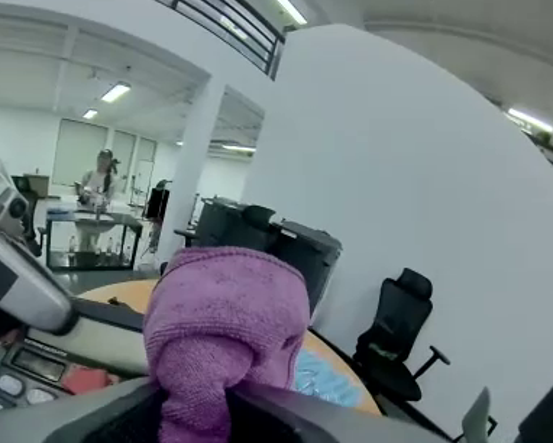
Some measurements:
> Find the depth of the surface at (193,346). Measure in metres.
The surface at (193,346) sits about 0.070 metres away.
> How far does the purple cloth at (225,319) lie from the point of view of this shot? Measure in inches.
I'd say 3.1 inches.
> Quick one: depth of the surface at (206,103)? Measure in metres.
Estimated at 2.227 metres.
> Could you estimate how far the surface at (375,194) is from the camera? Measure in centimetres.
Approximately 210.8 centimetres.
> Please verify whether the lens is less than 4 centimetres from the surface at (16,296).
No
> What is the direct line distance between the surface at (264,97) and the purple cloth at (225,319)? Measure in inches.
126.2 inches or so.
